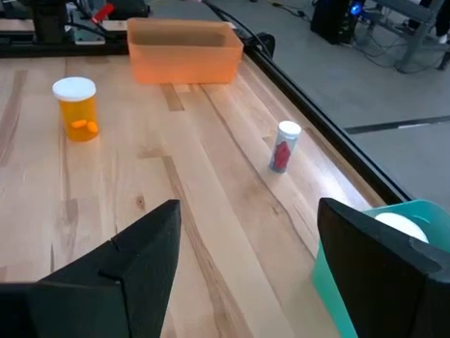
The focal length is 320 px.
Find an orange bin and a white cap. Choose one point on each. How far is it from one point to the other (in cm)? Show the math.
Orange bin: pixel (184, 51), depth: about 48.2 cm
White cap: pixel (72, 88), depth: about 35.5 cm
Gap in the image plane: about 14.0 cm
Depth gap = 48.2 - 35.5 = 12.7 cm
Straight-line distance = sqrt(gap in the image plane^2 + depth gap^2) = sqrt(14.0^2 + 12.7^2) = 18.9 cm
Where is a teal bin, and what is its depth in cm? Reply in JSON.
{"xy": [448, 237], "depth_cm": 27.3}
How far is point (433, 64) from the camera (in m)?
3.127
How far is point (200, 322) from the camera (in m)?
0.243
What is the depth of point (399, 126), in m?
2.178
